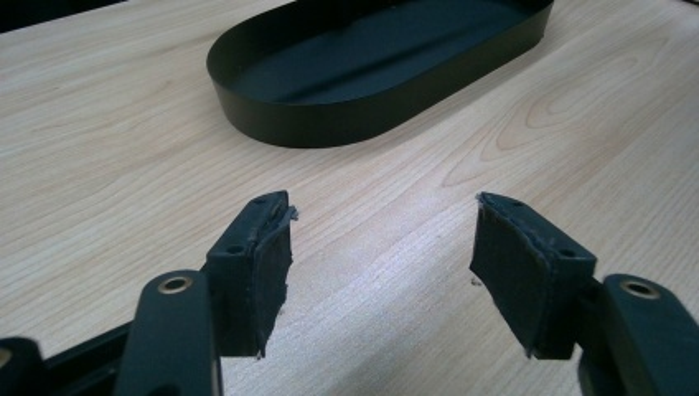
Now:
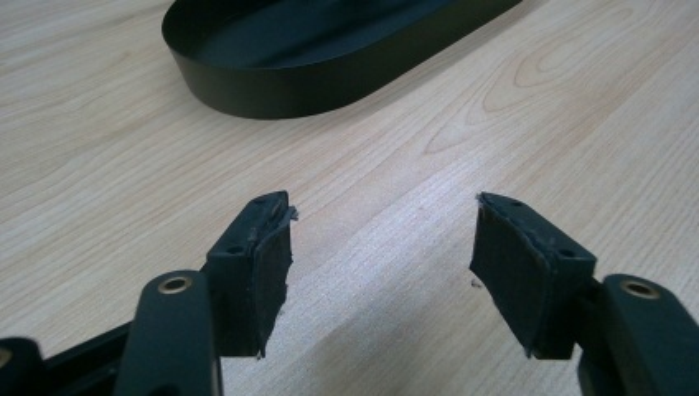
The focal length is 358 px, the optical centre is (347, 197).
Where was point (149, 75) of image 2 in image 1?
[189, 102]
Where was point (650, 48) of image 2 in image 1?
[653, 96]
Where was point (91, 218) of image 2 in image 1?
[138, 232]
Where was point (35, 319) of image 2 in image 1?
[89, 321]
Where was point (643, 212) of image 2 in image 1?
[645, 248]
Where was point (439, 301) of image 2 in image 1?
[455, 322]
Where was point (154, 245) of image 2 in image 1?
[195, 259]
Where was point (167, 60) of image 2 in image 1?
[207, 88]
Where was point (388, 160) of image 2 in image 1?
[409, 191]
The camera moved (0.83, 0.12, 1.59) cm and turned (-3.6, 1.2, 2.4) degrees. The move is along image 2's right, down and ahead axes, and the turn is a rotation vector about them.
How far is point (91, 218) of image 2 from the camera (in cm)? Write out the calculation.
Match in image 1: (138, 232)
Lens distortion: small
With the camera's turn undone = (138, 232) rotated by (3.6, -1.2, -2.4) degrees = (130, 219)
Shift in x = 130 − 91 = 39 px
Pixels from centre = 130 − 347 = -217 px
Depth = (focal length × move right − pixels from centre × move ahead) / shift = (358 × 0.83 − (-217) × 1.59) / 39 = (297.14 − (-345.03)) / 39 = 642.17 / 39 = 16.5 cm
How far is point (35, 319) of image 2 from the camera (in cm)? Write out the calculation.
Match in image 1: (89, 321)
Lens distortion: small
With the camera's turn undone = (89, 321) rotated by (3.6, -1.2, -2.4) degrees = (88, 309)
Shift in x = 88 − 35 = 53 px
Pixels from centre = 88 − 347 = -259 px
Depth = (focal length × move right − pixels from centre × move ahead) / shift = (358 × 0.83 − (-259) × 1.59) / 53 = (297.14 − (-411.81)) / 53 = 708.95 / 53 = 13.4 cm
